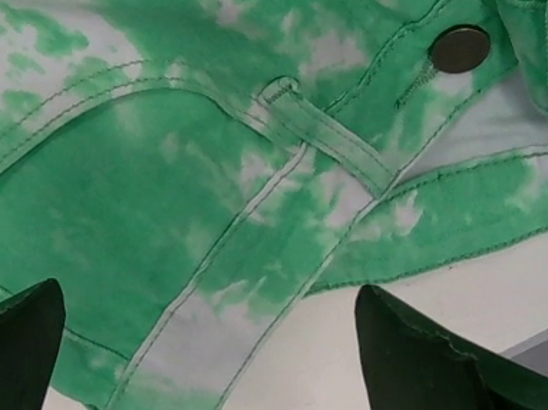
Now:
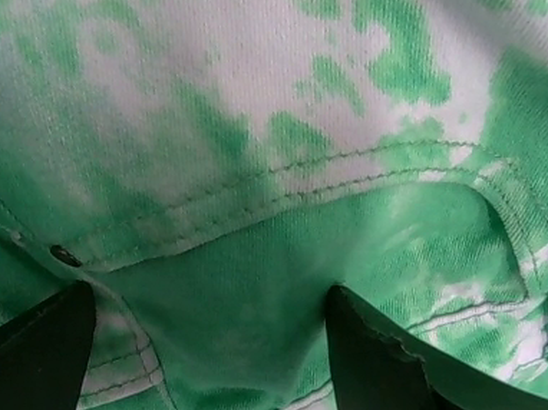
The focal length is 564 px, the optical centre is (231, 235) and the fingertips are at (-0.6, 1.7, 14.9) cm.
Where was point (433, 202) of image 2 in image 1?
[162, 110]
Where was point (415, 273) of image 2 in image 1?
[208, 170]
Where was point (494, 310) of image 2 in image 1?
[283, 173]
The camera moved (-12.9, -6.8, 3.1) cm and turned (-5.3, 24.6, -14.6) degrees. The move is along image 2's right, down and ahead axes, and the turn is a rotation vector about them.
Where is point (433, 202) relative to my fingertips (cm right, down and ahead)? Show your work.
In image 1: (162, 110)
Lens distortion: small
With the camera's turn undone = (162, 110) rotated by (5.3, -24.6, 14.6) degrees = (-68, -20)
Shift in x = -68 - 433 = -501 px
Pixels from centre = -68 - 231 = -299 px
Depth = (focal length × move right - pixels from centre × move ahead) / shift = (564 × (-12.9) - (-299) × 3.1) / (-501) = (-7275.6 - (-926.9)) / (-501) = -6348.7 / (-501) = 12.7 cm
Right of the camera = (x - centre x) × depth / focal length = (433 - 231) × 12.7 / 564 = 4.5 cm
Down from the camera = (y - centre y) × depth / focal length = (202 - 235) × 12.7 / 564 = -0.7 cm
Offset = (right, down, depth) - fingertips = (4.5, -0.7, 12.7) - (-0.6, 1.7, 14.9) = (5.1, -2.4, -2.2) cm
Would the fingertips close on that exact spot? no
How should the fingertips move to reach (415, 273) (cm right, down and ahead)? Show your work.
In image 1: (208, 170)
Lens distortion: small
With the camera's turn undone = (208, 170) rotated by (5.3, -24.6, 14.6) degrees = (-27, 68)
Shift in x = -27 - 415 = -442 px
Pixels from centre = -27 - 231 = -258 px
Depth = (focal length × move right - pixels from centre × move ahead) / shift = (564 × (-12.9) - (-258) × 3.1) / (-442) = (-7275.6 - (-799.8)) / (-442) = -6475.8 / (-442) = 14.7 cm
Right of the camera = (x - centre x) × depth / focal length = (415 - 231) × 14.7 / 564 = 4.8 cm
Down from the camera = (y - centre y) × depth / focal length = (273 - 235) × 14.7 / 564 = 1.0 cm
Offset = (right, down, depth) - fingertips = (4.8, 1.0, 14.7) - (-0.6, 1.7, 14.9) = (5.4, -0.7, -0.2) cm
Would the fingertips close on that exact spot? no
